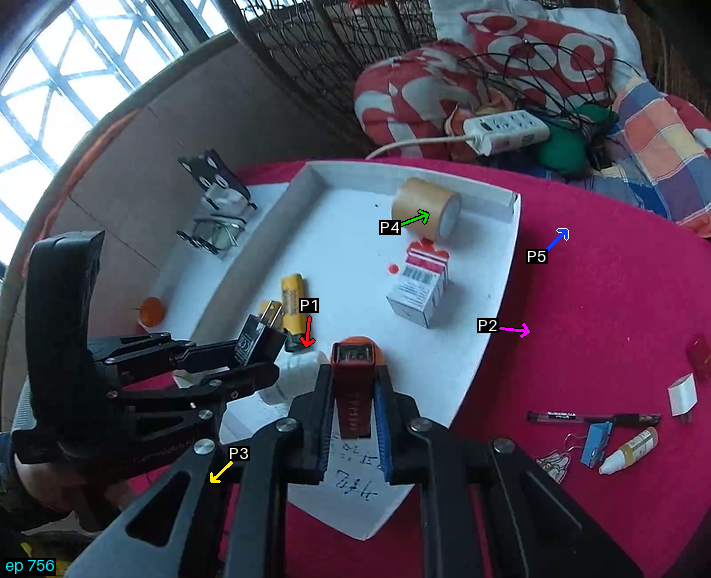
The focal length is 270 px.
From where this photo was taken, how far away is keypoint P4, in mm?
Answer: 216
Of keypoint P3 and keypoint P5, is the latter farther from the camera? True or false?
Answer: True.
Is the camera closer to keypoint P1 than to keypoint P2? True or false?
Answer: False.
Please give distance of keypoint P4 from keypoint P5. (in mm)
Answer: 151
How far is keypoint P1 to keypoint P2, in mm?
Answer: 193
